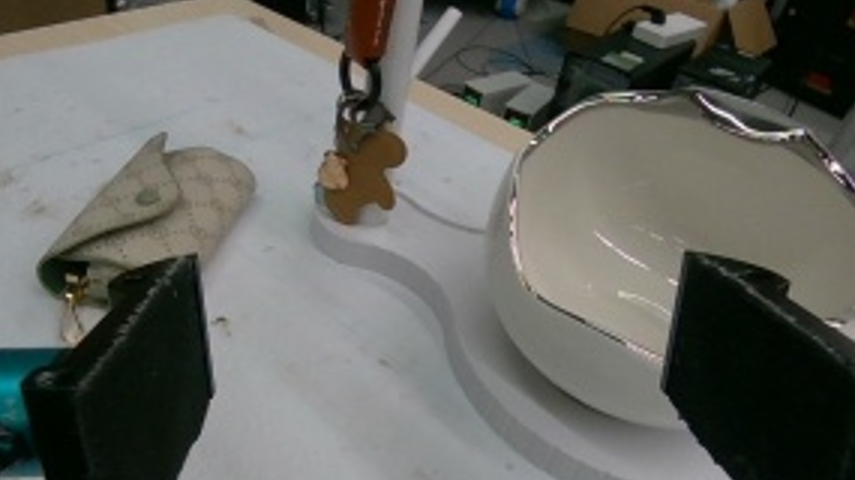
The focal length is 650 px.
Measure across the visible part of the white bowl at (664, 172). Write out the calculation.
Real size ≈ 12.9 cm
Edges: (510, 337), (820, 147)
Apparent size = √((820 - 510)² + (337 - 147)²) = 364 px
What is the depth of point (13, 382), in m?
0.080
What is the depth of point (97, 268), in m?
0.279
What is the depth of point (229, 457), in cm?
23.9
